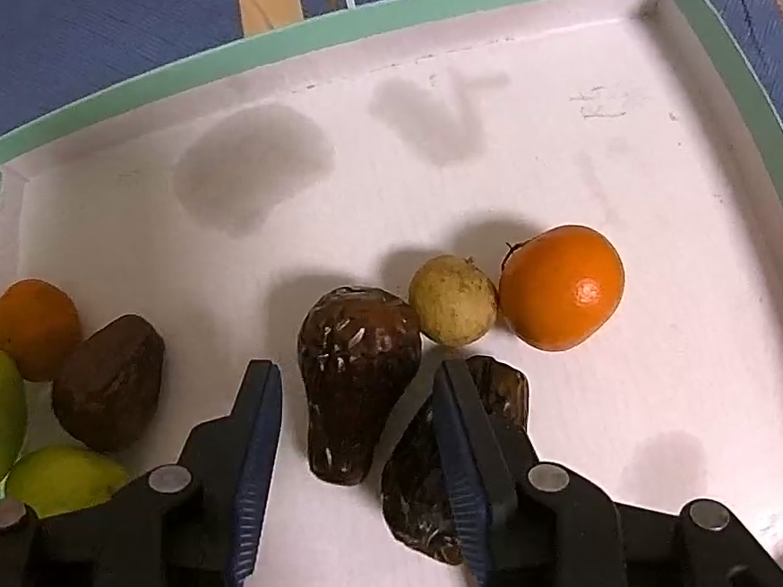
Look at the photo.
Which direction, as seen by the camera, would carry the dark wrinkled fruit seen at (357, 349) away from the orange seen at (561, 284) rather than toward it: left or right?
left
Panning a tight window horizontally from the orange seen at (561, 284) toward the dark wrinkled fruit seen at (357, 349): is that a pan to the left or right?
left
